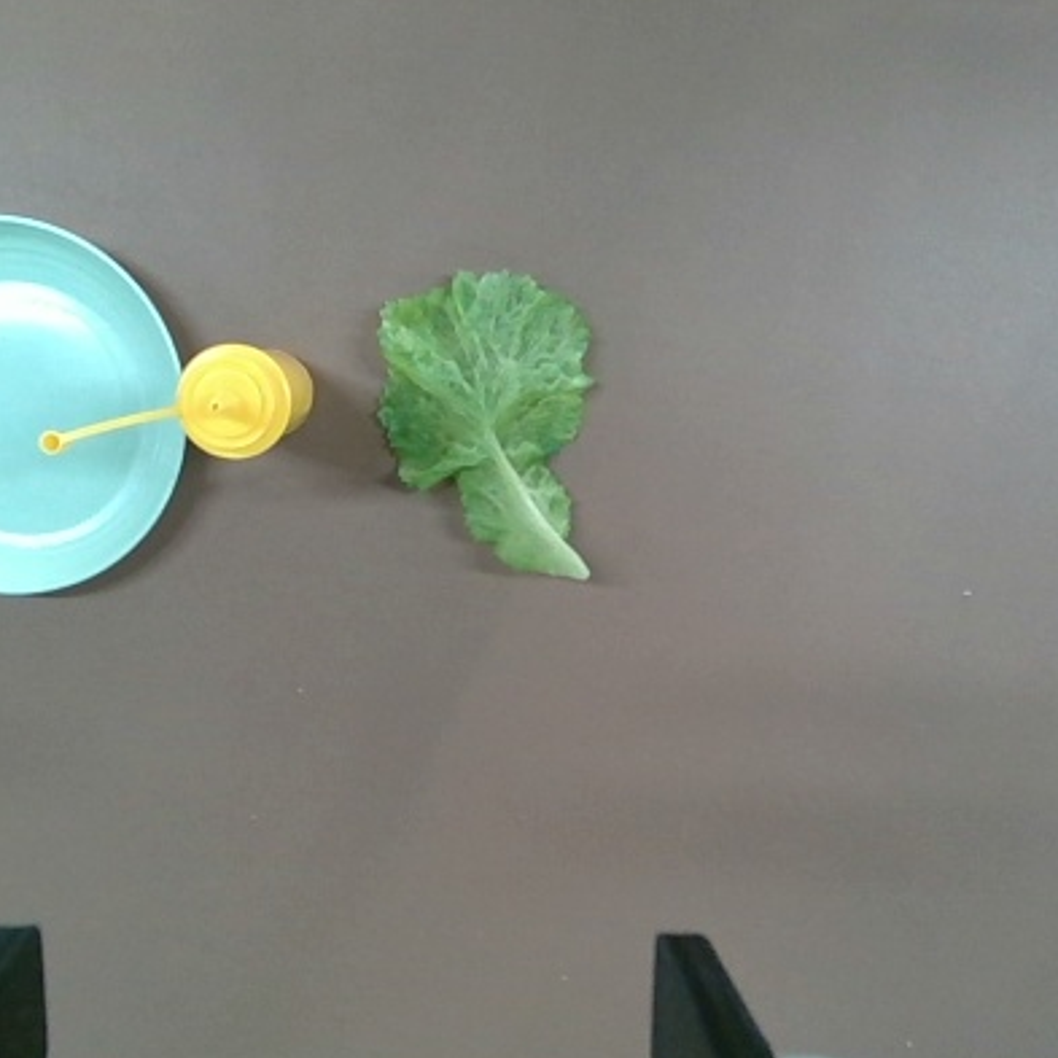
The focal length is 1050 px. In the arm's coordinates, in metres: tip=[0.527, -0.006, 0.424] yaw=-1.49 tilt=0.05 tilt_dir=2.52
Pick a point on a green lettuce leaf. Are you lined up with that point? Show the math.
Green lettuce leaf: pixel (483, 399)
Spot straight below the gripper: (423, 568)
Gap right in the image ≈ 0.034 m
Gap up in the image ≈ 0.093 m
Image right, in the arm's axes = (cos(yaw), sin(yaw)) = (cos(-1.49), sin(-1.49)) = (0.081, -0.997)
Image up, in the arm's axes = (-sin(yaw), cos(yaw)) = (0.997, 0.081)
Move = gap right · image right + gap up · image up = 0.034 · (0.081, -0.997) + 0.093 · (0.997, 0.081) = (0.095, -0.026) m
New position = tip + move = (0.527, -0.006) + (0.095, -0.026) = (0.622, -0.032) m
Distance to move = √(0.095² + (-0.026)²) = 0.098 m
Lined up (within 0.02 m)? 0.098 ≥ 0.02, so no
